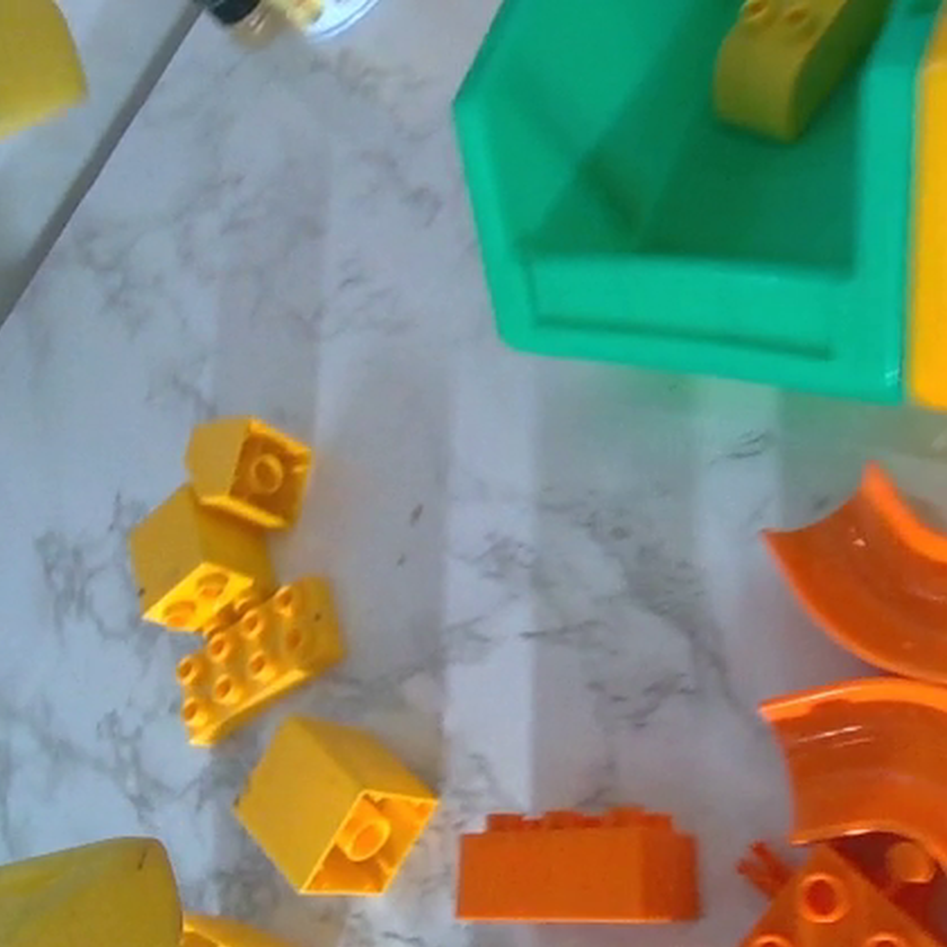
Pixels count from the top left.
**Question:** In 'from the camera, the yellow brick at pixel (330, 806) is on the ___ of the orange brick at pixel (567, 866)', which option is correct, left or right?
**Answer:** left

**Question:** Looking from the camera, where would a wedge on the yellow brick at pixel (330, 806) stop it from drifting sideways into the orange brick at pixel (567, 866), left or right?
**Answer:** right

